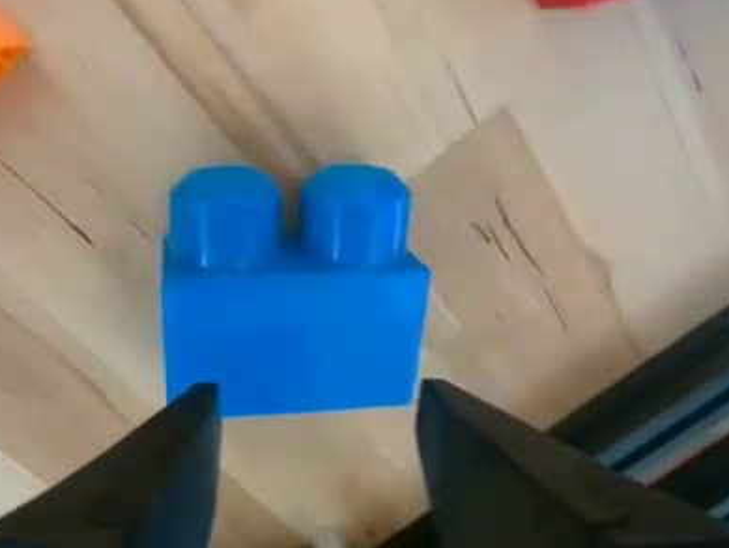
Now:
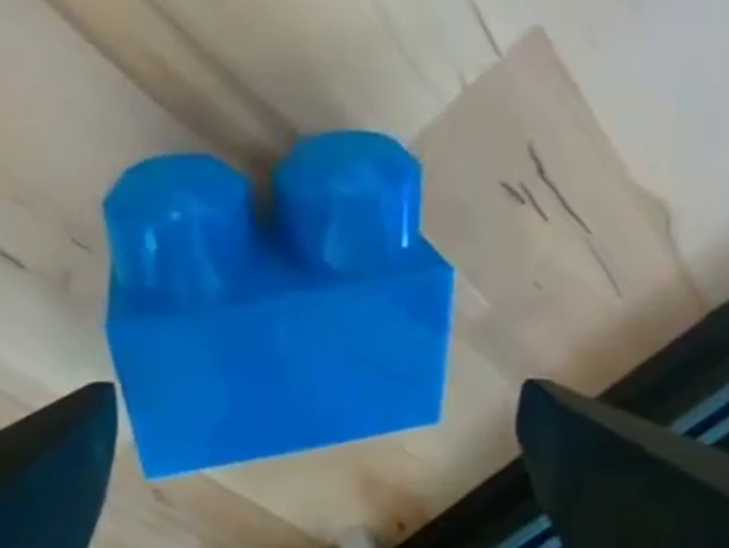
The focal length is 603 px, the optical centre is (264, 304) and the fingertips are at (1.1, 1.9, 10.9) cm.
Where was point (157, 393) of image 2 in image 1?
[196, 337]
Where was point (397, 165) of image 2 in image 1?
[392, 189]
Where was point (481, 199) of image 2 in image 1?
[457, 234]
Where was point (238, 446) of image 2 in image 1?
[251, 395]
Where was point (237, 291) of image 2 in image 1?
[263, 268]
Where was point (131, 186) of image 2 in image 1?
[194, 182]
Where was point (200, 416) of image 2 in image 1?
[225, 363]
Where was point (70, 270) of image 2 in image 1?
[125, 249]
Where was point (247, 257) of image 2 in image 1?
[273, 247]
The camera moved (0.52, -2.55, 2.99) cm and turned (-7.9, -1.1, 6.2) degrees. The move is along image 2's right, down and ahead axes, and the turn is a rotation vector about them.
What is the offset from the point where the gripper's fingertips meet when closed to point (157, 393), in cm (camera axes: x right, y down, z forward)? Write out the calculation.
In image 1: (196, 337)
Lens distortion: small
Without the rotation = (196, 337) rotated by (7.9, 1.1, -6.2) degrees = (207, 260)
Disparity in y = 260 - 393 = -133 px
Pixels from centre = 260 - 304 = -44 px
Depth = (focal length × move down - pixels from centre × move ahead) / disparity = (603 × (-2.55) - (-44) × 2.99) / (-133) = (-1537.65 - (-131.56)) / (-133) = -1406.09 / (-133) = 10.6 cm
Right of the camera = (x - centre x) × depth / focal length = (157 - 264) × 10.6 / 603 = -1.9 cm
Down from the camera = (y - centre y) × depth / focal length = (393 - 304) × 10.6 / 603 = 1.6 cm
Offset = (right, down, depth) - fingertips = (-1.9, 1.6, 10.6) - (1.1, 1.9, 10.9) = (-3.0, -0.3, -0.3) cm
Between the fingers? maybe
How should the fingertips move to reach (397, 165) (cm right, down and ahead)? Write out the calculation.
In image 1: (392, 189)
Lens distortion: small
Without the rotation = (392, 189) rotated by (7.9, 1.1, -6.2) degrees = (391, 85)
Disparity in y = 85 - 165 = -80 px
Pixels from centre = 85 - 304 = -219 px
Depth = (focal length × move down - pixels from centre × move ahead) / disparity = (603 × (-2.55) - (-219) × 2.99) / (-80) = (-1537.65 - (-654.81)) / (-80) = -882.84 / (-80) = 11.0 cm
Right of the camera = (x - centre x) × depth / focal length = (397 - 264) × 11.0 / 603 = 2.4 cm
Down from the camera = (y - centre y) × depth / focal length = (165 - 304) × 11.0 / 603 = -2.5 cm
Offset = (right, down, depth) - fingertips = (2.4, -2.5, 11.0) - (1.1, 1.9, 10.9) = (1.3, -4.4, 0.1) cm
Between the fingers? no
